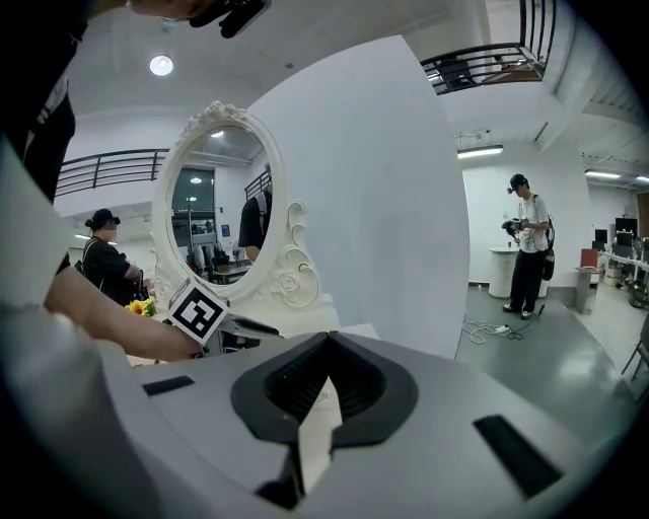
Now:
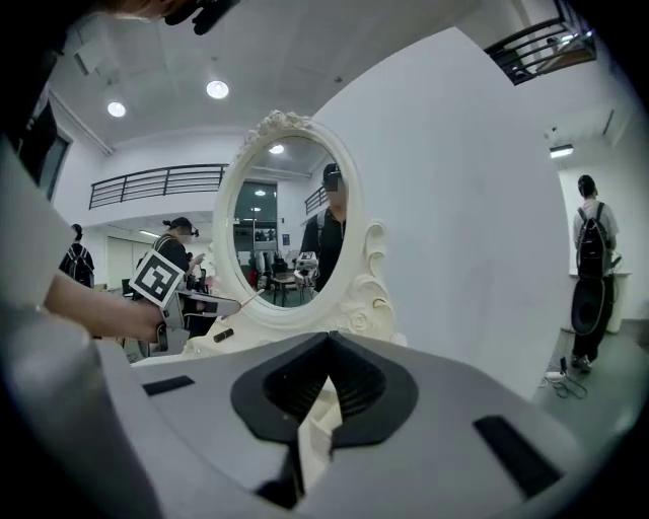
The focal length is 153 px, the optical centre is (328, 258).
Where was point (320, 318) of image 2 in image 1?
[257, 286]
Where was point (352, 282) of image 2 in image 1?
[280, 251]
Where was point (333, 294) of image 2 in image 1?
[265, 264]
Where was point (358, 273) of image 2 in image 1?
[284, 243]
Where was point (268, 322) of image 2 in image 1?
hidden
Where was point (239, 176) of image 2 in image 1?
[178, 162]
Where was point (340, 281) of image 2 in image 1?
[269, 251]
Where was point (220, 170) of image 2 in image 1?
[154, 156]
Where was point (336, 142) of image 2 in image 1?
[266, 133]
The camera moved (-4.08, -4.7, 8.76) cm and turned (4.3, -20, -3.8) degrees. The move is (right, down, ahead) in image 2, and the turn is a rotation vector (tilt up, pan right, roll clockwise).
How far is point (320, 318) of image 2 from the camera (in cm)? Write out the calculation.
Match in image 1: (257, 286)
Lens distortion: small
Without the rotation = (257, 286) rotated by (-4.3, 20, 3.8) degrees = (312, 292)
Parallax in y = 292 - 318 = -26 px
Pixels from centre = 292 - 258 = 34 px
Depth = (focal length × move down - pixels from centre × move ahead) / parallax = (153 × (-4.7) - 34 × 8.76) / (-26) = (-719.1 - 297.84) / (-26) = -1016.94 / (-26) = 39.1 cm
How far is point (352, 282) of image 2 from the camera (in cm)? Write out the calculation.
Match in image 1: (280, 251)
Lens distortion: small
Without the rotation = (280, 251) rotated by (-4.3, 20, 3.8) degrees = (335, 261)
Parallax in y = 261 - 282 = -21 px
Pixels from centre = 261 - 258 = 3 px
Depth = (focal length × move down - pixels from centre × move ahead) / parallax = (153 × (-4.7) - 3 × 8.76) / (-21) = (-719.1 - 26.28) / (-21) = -745.38 / (-21) = 35.5 cm
